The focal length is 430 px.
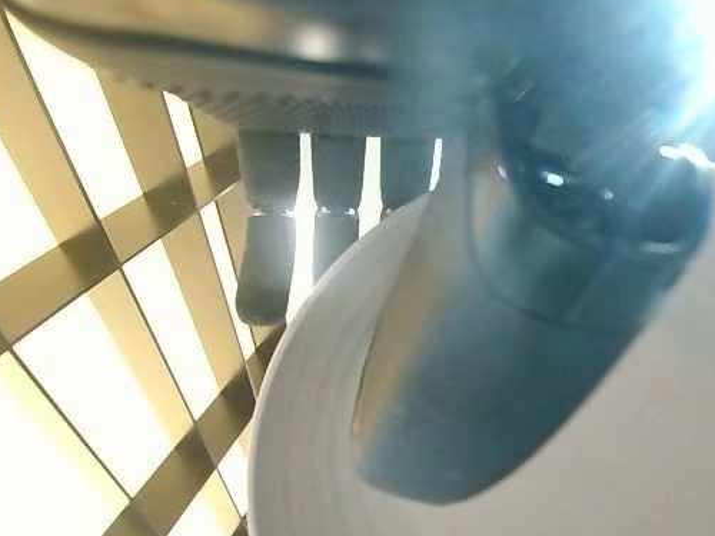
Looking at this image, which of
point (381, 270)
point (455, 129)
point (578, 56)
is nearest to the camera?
point (578, 56)

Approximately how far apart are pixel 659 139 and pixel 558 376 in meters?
0.037

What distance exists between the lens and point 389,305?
8.2cm

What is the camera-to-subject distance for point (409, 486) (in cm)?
8.7

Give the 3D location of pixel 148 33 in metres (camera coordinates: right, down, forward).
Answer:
(-0.026, -0.029, 0.056)

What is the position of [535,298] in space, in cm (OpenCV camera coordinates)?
(2.6, 0.5, 6.2)

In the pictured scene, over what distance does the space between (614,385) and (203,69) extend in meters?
0.130

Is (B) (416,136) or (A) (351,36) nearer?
(A) (351,36)

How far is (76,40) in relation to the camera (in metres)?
0.059

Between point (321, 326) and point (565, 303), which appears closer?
point (565, 303)

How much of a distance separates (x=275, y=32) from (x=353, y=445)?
7.9 centimetres

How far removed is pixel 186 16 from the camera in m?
0.053

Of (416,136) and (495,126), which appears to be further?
(416,136)

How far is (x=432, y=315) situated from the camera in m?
0.071

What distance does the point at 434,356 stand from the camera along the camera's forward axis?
0.072 m

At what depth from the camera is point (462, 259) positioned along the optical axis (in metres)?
0.065

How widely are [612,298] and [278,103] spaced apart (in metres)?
0.061

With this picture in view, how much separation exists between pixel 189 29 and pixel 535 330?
0.062 metres

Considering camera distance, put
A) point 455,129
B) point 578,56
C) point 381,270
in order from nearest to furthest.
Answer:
1. point 578,56
2. point 455,129
3. point 381,270

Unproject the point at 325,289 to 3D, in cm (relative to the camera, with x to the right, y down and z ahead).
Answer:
(-0.8, 0.6, 11.3)

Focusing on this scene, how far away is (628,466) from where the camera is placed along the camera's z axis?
0.126 meters

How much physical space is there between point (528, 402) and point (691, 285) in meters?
0.071

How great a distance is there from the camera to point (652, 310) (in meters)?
0.064
